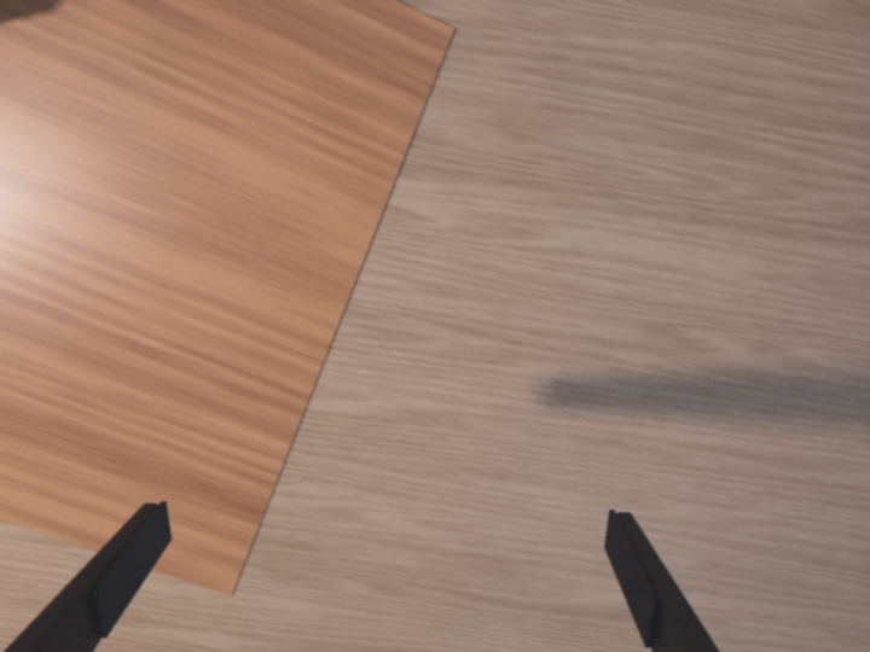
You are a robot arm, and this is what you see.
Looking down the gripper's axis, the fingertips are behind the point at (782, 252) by 7.7 centimeters.
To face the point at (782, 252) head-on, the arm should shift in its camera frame up.
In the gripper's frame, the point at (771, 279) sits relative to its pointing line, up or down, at 4.3 centimeters up.
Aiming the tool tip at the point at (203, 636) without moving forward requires 9.2 centimeters to the left and 12.1 centimeters down.
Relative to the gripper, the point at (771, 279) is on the right.
